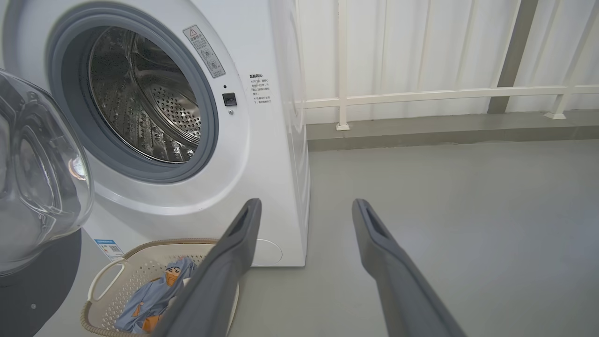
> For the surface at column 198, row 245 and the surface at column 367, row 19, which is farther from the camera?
The surface at column 367, row 19 is more distant.
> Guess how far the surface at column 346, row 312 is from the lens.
Depth: 0.505m.
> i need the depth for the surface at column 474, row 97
Roughly 1.089m from the viewpoint.
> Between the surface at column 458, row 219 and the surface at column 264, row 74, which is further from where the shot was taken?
The surface at column 458, row 219, I'd say.
